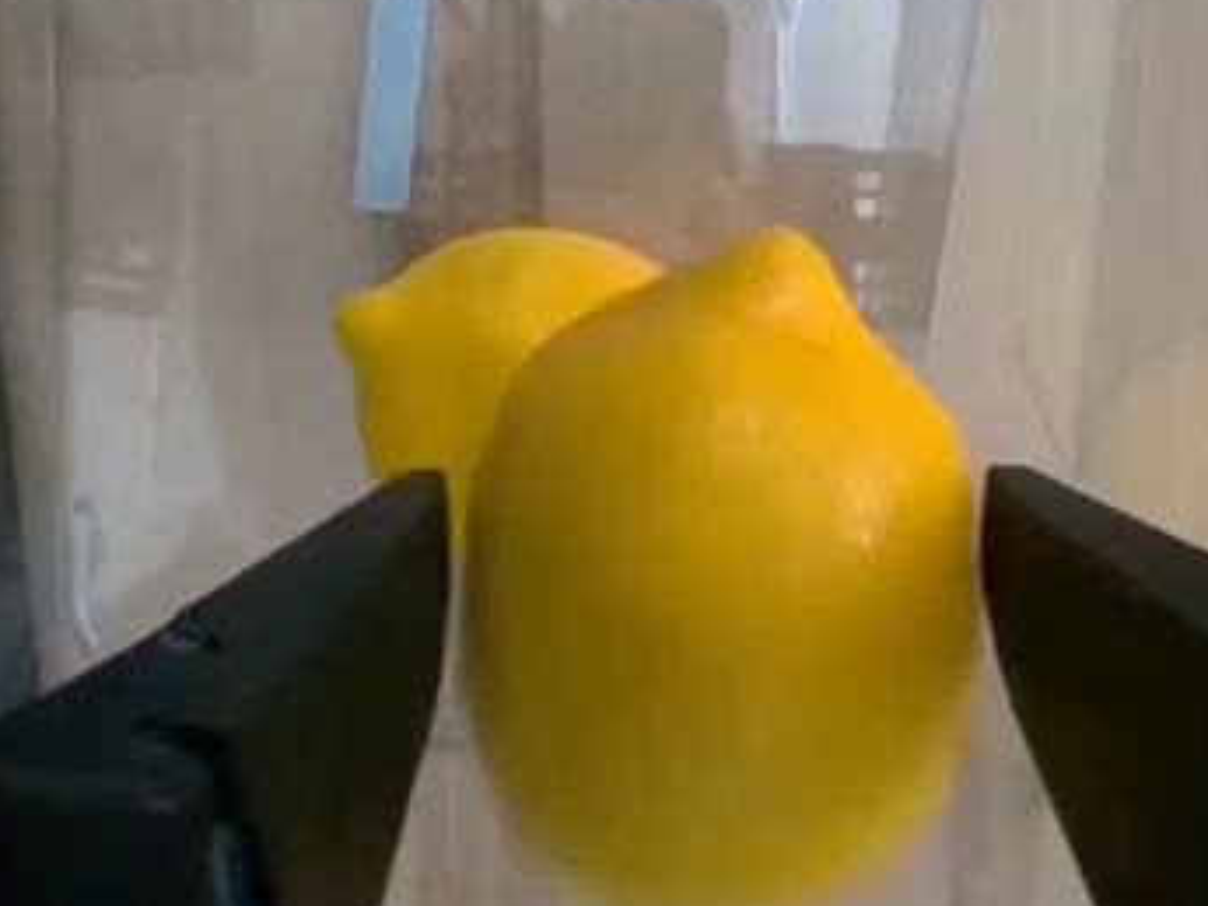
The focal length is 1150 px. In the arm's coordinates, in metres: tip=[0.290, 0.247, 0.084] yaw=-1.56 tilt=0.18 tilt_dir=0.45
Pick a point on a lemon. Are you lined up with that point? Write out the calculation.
Lemon: pixel (723, 613)
Where the gripper would land: (742, 522)
Offset right in the picture ≈ -0.002 m
Offset up in the picture ≈ 0.000 m
Picture right, in the arm's axes = (cos(yaw), sin(yaw)) = (cos(-1.56), sin(-1.56)) = (0.011, -1.000)
Picture up, in the arm's axes = (-sin(yaw), cos(yaw)) = (1.000, 0.011)
Move = offset right · picture right + offset up · picture up = -0.002 · (0.011, -1.000) + 0.000 · (1.000, 0.011) = (0.000, 0.002) m
New position = tip + move = (0.290, 0.247) + (0.000, 0.002) = (0.290, 0.249) m
Distance to move = √(0.000² + 0.002²) = 0.002 m
Lined up (within 0.02 m)? 0.002 < 0.02, so yes
